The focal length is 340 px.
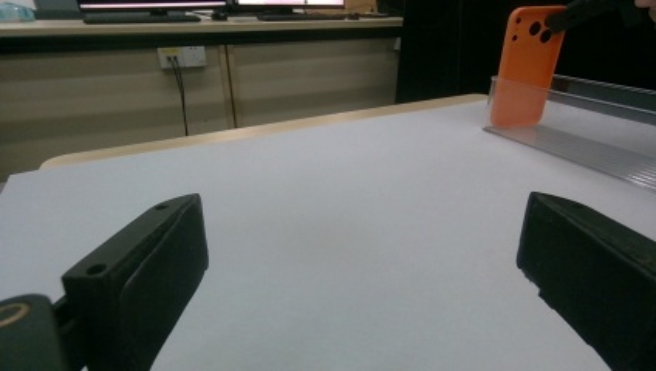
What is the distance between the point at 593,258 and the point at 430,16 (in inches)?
59.14

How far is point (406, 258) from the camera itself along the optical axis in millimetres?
236

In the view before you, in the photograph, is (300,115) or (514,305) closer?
(514,305)

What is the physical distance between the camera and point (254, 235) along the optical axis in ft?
0.841

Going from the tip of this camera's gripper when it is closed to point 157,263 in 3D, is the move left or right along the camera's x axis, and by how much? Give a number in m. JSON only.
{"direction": "left", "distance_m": 0.045}

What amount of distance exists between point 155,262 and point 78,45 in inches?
55.47

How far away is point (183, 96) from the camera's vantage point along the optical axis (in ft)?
4.436

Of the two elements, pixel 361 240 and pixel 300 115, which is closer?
pixel 361 240

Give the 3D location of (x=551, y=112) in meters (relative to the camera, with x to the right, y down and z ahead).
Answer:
(0.261, -0.085, 0.386)

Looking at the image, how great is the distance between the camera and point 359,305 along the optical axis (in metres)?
0.199

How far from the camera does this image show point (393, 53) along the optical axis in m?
1.807

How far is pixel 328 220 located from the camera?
0.276 metres

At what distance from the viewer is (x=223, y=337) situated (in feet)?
0.588

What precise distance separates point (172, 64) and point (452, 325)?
1382 millimetres

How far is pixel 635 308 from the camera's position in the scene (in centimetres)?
6.2

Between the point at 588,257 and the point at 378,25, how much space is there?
5.350ft

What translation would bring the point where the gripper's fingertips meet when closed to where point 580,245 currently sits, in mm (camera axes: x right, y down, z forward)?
(45, 7, -40)

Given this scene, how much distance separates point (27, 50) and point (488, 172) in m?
1.395

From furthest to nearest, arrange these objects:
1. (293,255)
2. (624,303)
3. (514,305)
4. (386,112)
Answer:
(386,112)
(293,255)
(514,305)
(624,303)

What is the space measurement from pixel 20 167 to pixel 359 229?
1443 mm

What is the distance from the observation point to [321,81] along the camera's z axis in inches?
65.56

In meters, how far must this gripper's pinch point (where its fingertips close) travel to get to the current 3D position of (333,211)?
0.175

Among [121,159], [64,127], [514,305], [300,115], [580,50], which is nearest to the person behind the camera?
[514,305]

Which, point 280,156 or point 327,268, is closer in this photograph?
point 327,268

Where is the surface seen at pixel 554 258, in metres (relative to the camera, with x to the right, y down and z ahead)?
(0.055, 0.018, 0.080)

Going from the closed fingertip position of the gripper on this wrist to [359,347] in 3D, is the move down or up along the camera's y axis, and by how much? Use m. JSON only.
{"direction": "down", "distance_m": 0.079}

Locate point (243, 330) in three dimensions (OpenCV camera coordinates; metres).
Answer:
(-0.046, 0.080, 0.184)
